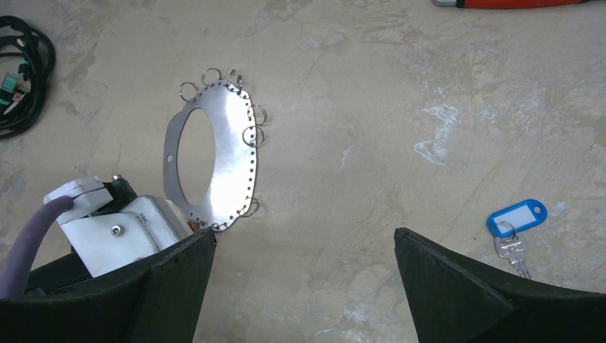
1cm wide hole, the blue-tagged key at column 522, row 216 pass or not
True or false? False
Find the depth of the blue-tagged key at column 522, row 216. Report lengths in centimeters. 26.1cm
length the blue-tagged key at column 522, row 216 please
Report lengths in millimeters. 50mm
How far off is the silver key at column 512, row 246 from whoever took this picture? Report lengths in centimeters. 26.3cm
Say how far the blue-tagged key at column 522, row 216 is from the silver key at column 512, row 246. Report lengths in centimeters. 2.7cm
